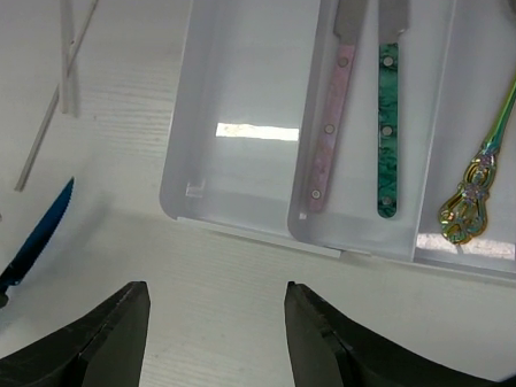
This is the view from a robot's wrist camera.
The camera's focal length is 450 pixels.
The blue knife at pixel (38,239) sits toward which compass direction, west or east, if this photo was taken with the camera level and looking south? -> East.
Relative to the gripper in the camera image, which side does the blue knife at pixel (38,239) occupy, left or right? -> Left.
